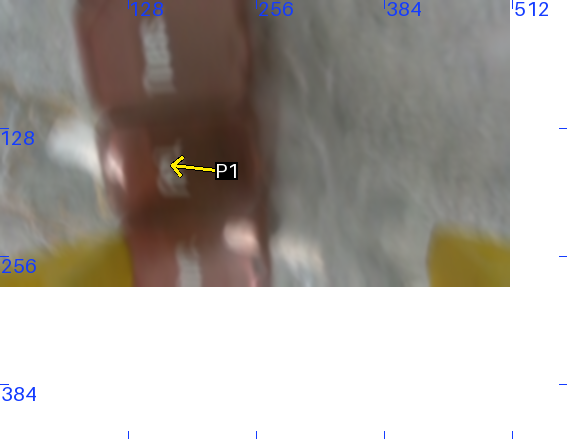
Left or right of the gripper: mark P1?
left
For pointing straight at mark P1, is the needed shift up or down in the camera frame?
up
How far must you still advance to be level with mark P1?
0.009 meters
